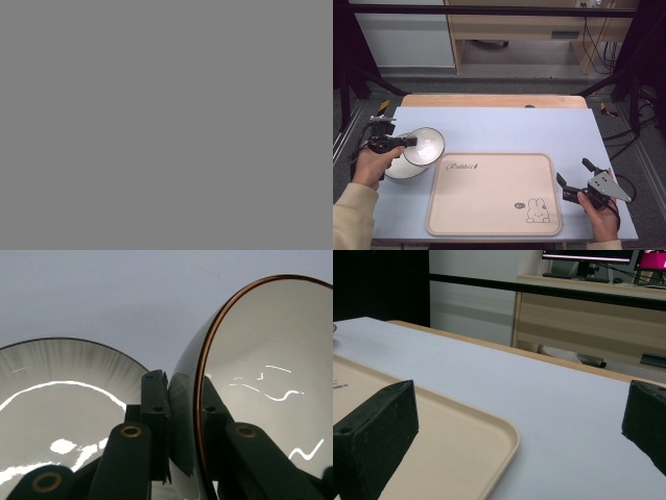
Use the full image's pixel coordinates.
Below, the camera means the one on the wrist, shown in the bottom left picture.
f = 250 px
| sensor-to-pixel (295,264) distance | 39.1 centimeters |
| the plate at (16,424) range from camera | 17.9 centimeters |
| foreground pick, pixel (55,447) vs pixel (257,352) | Pixel (257,352) |
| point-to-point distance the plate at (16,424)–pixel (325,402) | 19.4 centimeters |
